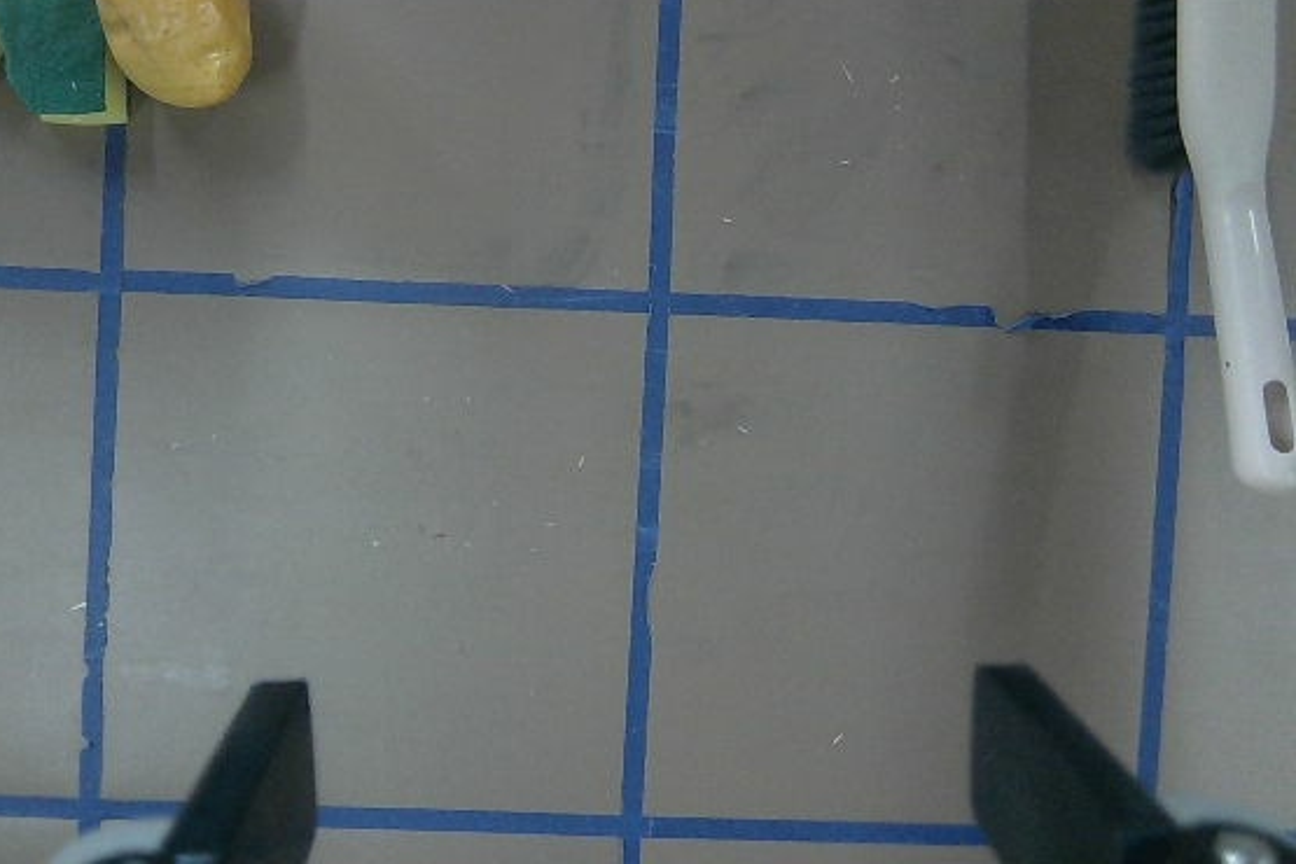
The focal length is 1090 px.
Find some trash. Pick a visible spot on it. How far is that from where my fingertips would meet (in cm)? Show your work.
Where the fingertips would meet: at (634, 697), depth ≈ 16.0 cm
Trash: at (80, 3), depth ≈ 45.1 cm
Forward = object depth - fingertip depth = 45.1 - 16.0 = 29.1 cm
Right of the fingertips ≈ -20.9 cm
Down from the fingertips ≈ -18.5 cm
Straight-line distance = sqrt(forward^2 + right^2 + down^2) = sqrt(29.1^2 + (-20.9)^2 + (-18.5)^2) = 40.3 cm
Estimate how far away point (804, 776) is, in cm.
49.2
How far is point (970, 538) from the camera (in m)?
0.491
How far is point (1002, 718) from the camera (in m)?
0.134
